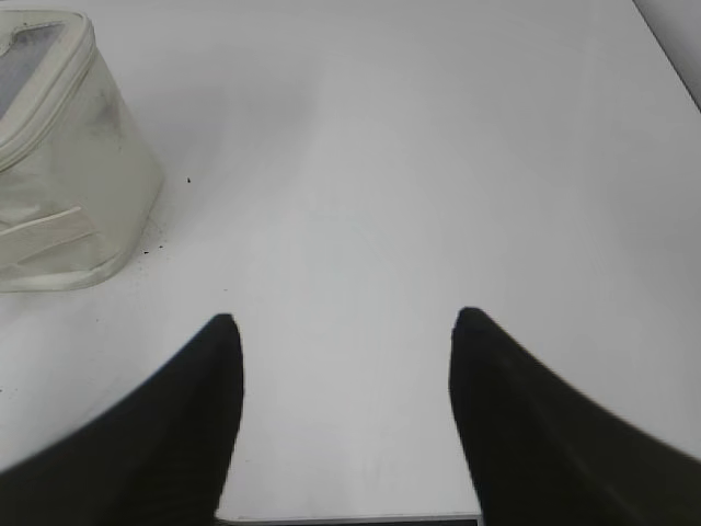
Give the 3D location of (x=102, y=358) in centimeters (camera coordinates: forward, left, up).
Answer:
(35.5, 16.4, -7.6)

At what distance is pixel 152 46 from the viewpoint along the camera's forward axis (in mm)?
553

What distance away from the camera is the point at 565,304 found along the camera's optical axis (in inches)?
14.05

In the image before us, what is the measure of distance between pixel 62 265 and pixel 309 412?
0.19 meters

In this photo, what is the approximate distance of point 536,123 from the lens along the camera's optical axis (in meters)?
0.46

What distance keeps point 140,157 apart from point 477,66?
0.31 m

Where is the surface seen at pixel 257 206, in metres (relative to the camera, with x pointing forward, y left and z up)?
(0.422, 0.075, 0.029)

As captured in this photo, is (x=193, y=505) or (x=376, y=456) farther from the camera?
(x=376, y=456)

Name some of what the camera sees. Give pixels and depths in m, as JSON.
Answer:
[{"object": "bag", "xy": [66, 175], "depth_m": 0.316}]

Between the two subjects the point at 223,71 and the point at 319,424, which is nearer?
the point at 319,424

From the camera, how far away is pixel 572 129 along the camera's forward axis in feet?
1.47

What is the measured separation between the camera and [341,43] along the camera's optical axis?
1.765ft

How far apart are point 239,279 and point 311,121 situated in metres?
0.17

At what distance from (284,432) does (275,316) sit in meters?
0.08

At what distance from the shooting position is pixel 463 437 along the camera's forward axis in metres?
0.11

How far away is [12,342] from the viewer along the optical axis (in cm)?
36.6

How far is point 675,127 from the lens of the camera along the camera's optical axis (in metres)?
0.44

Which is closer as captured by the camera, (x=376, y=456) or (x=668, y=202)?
(x=376, y=456)
